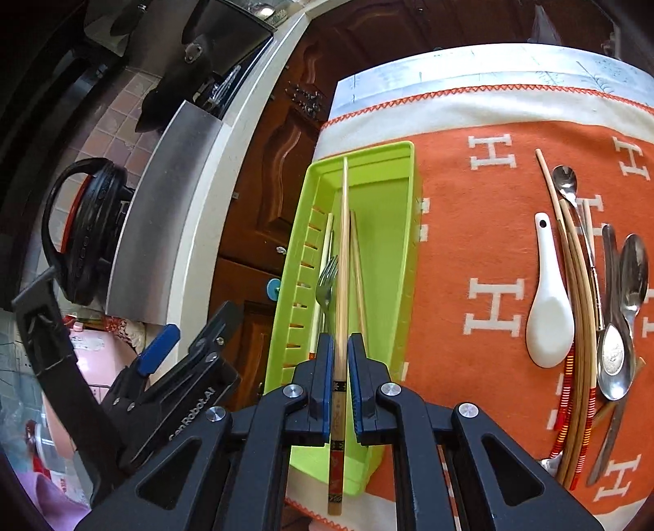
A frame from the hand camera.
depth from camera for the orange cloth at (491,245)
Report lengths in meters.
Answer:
0.177 meters
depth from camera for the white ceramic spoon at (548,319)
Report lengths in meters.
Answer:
0.128 meters
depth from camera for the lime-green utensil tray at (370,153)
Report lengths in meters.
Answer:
0.214 meters
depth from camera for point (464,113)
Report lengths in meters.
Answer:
0.207 meters
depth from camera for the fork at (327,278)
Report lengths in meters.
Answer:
0.251 meters
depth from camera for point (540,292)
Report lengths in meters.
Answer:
0.137 meters
